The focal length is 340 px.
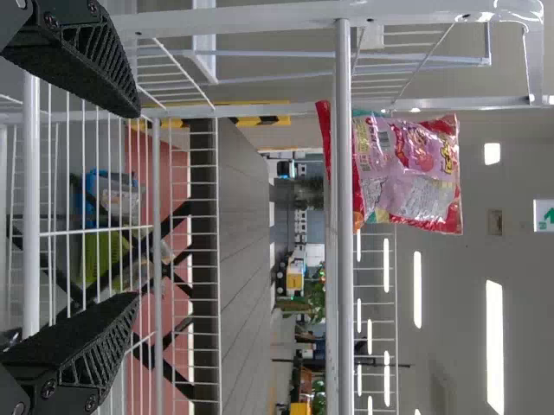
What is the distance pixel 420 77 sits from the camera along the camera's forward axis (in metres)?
1.49

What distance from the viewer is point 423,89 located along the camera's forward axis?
1487mm

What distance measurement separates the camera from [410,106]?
50.9 cm

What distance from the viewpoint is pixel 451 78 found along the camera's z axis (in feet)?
4.80
